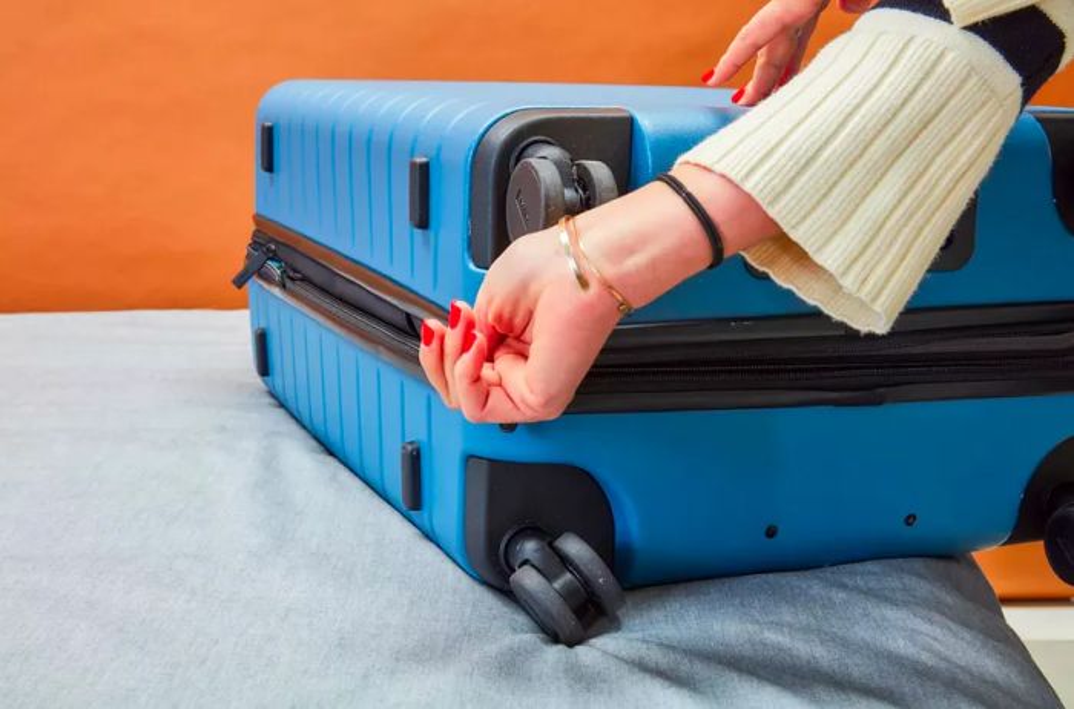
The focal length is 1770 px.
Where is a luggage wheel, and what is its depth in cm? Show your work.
Location: (562, 583)
Edges: (510, 536), (614, 619)
Size in pixels = sqrt((614 - 510)^2 + (619 - 536)^2) = 133 px
Physical size: about 7.8 cm
Depth = focal length * physical size / size in pixels = 1770 * 7.8 / 133 = 103.8 cm
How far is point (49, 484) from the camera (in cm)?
127.9
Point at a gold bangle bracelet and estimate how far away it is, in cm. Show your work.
Location: (594, 269)
Edges: (562, 221), (628, 313)
Size in pixels = sqrt((628 - 562)^2 + (313 - 221)^2) = 113 px
Physical size: about 5.7 cm
Depth = focal length * physical size / size in pixels = 1770 * 5.7 / 113 = 89.3 cm
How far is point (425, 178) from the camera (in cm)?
108.0
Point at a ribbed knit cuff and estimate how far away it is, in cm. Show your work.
Location: (869, 160)
Edges: (780, 283), (964, 34)
Size in pixels = sqrt((964 - 780)^2 + (283 - 34)^2) = 310 px
Physical size: about 15.6 cm
Depth = focal length * physical size / size in pixels = 1770 * 15.6 / 310 = 89.1 cm
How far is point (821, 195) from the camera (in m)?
0.878
